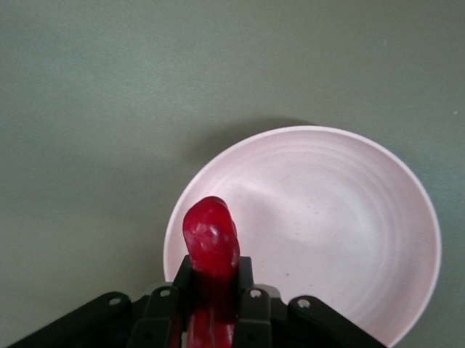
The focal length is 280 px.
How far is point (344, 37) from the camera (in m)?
0.20
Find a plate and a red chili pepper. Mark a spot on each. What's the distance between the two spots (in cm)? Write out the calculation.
Plate: pixel (335, 217), depth ≈ 22.0 cm
Red chili pepper: pixel (208, 228), depth ≈ 13.2 cm
Offset in the image plane ≈ 9.1 cm
Depth offset = 22.0 − 13.2 = 8.8 cm
Distance = √(offset in the image plane² + depth offset²) = √(9.1² + 8.8²) = 12.7 cm
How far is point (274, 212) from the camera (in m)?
0.22
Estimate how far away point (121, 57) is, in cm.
20.5
